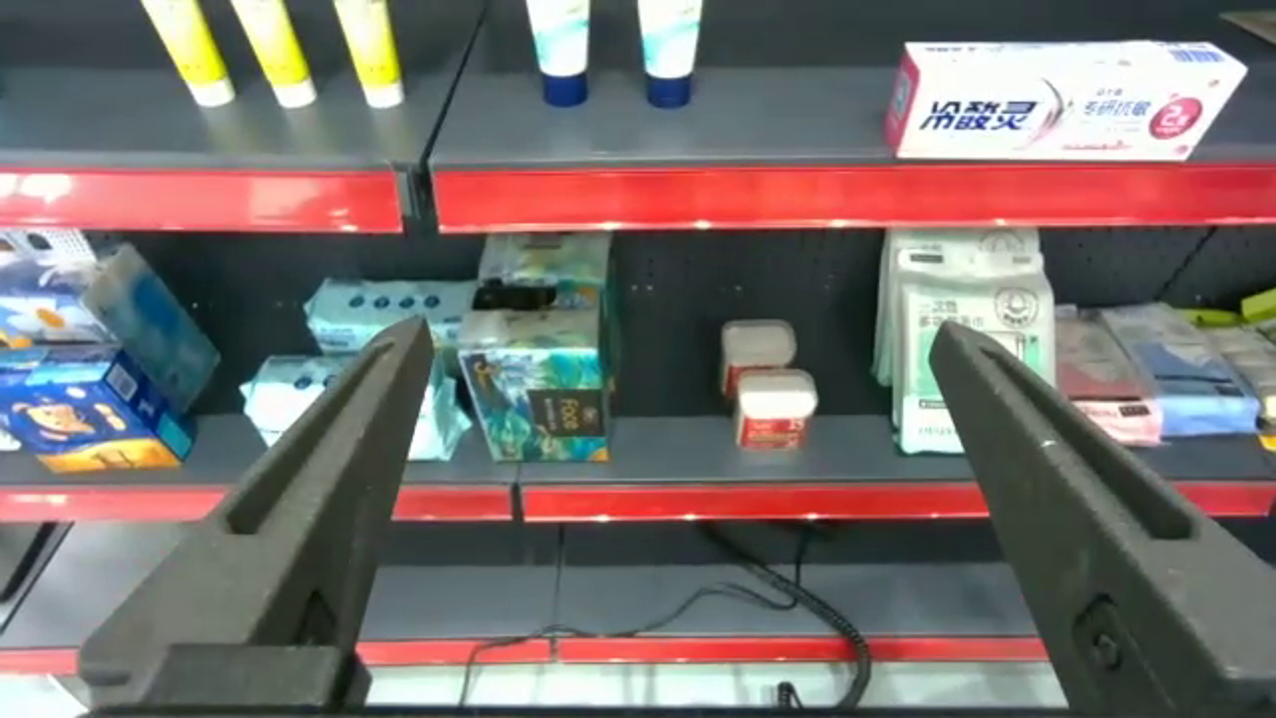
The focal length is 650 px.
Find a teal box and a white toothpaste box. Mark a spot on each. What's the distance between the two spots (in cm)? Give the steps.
Teal box: at (533, 365), depth: about 60.5 cm
White toothpaste box: at (999, 100), depth: about 40.2 cm
Gap in the image plane: about 36.2 cm
Depth gap = 60.5 - 40.2 = 20.3 cm
Total distance = sqrt(gap in the image plane^2 + depth gap^2) = sqrt(36.2^2 + 20.3^2) = 41.5 cm
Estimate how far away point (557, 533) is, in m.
1.04
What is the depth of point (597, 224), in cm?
43.5
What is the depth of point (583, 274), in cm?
66.8
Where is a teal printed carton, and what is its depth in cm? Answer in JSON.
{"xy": [90, 417], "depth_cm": 66.6}
